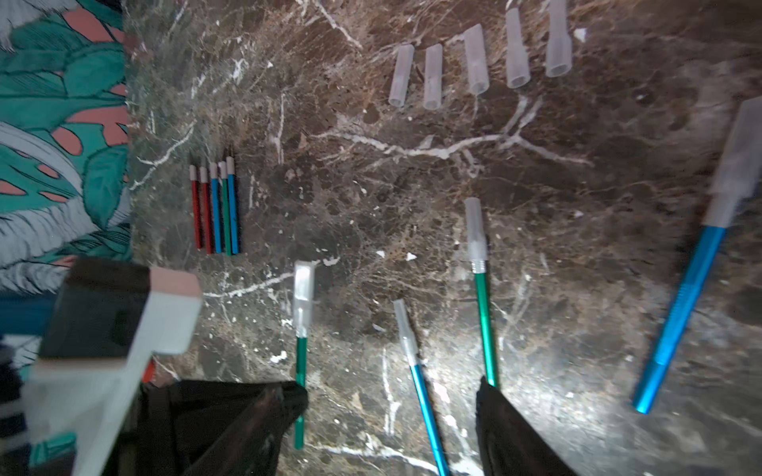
Q1. To head to the translucent greyish plastic cap at (474, 225), should the translucent protective cap at (408, 342) move down or up in the image?
A1. up

Q2. Based on this photo, does the end effector appear left of the translucent greyish plastic cap at (474, 225)?
A2. yes

Q3. Assuming the gripper does not move, does the translucent protective cap at (408, 342) need to slide leftward to line up with it?
A3. yes

